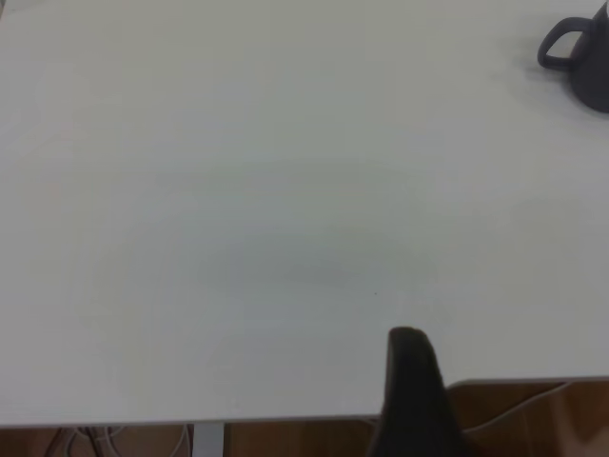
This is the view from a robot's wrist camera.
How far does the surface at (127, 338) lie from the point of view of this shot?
about 47.9 cm
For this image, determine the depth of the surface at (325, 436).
about 123.5 cm
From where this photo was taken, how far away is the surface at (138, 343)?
about 47.7 cm
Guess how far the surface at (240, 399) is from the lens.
about 45.6 cm
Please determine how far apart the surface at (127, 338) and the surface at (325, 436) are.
about 84.8 cm
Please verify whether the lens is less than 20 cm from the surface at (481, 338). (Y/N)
N
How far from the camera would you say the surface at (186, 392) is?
about 45.9 cm
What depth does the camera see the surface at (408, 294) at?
about 49.5 cm
